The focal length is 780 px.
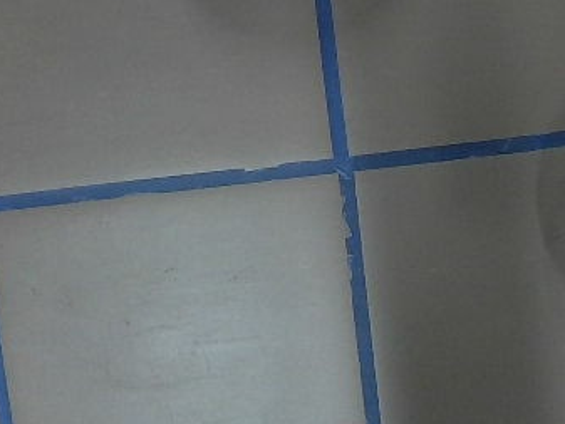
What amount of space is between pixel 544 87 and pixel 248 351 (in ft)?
0.83

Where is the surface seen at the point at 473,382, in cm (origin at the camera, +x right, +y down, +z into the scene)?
(12.5, 11.2, 49.7)

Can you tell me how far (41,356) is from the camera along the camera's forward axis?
0.52m

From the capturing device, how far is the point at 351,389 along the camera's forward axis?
0.50 m

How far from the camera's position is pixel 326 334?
0.50 m

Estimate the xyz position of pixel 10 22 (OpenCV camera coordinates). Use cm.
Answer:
(-16.9, -11.9, 50.5)

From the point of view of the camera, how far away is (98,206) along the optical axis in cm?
50.9

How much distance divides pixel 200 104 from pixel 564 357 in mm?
286

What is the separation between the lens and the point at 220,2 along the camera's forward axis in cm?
49.3

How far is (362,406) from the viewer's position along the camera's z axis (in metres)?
0.50

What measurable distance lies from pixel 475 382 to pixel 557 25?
0.766 ft

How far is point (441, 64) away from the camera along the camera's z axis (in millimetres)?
484

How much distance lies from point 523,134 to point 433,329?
0.451 ft

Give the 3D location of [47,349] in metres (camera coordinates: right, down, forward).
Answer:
(-0.153, 0.090, 0.519)

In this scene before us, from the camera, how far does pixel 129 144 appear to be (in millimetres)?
504

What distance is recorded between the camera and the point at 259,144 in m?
0.50

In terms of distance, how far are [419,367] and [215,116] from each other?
0.21 meters

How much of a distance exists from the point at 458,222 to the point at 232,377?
7.04 inches
